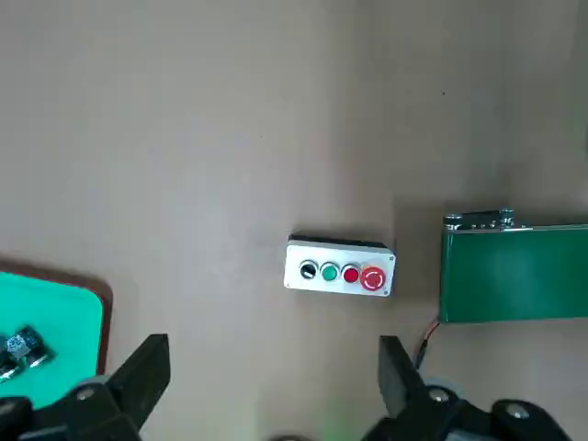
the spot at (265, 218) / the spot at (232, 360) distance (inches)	11.1
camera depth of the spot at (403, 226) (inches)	24.1
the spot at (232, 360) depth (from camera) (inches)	26.3
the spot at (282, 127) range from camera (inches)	22.7
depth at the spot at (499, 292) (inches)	22.4
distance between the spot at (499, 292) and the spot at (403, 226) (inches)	7.2
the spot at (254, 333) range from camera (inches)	25.8
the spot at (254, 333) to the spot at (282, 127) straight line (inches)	14.6
